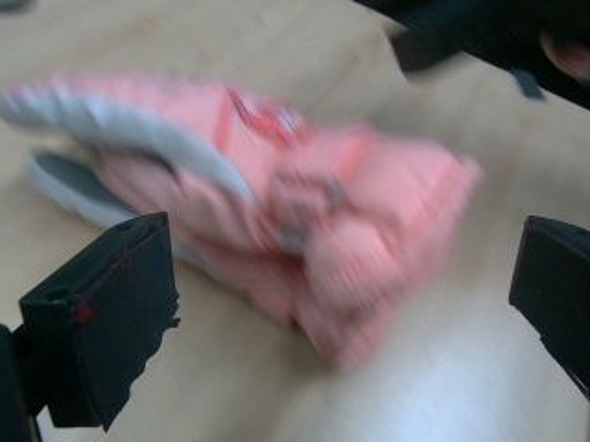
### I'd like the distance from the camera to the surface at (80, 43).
Depth: 12.8 in.

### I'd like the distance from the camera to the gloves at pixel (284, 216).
Depth: 6.5 in.

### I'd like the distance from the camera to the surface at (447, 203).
Depth: 6.0 in.

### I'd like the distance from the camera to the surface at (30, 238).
Depth: 8.7 in.

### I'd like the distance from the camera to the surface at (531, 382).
Depth: 8.3 in.

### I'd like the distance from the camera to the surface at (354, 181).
Depth: 6.2 in.

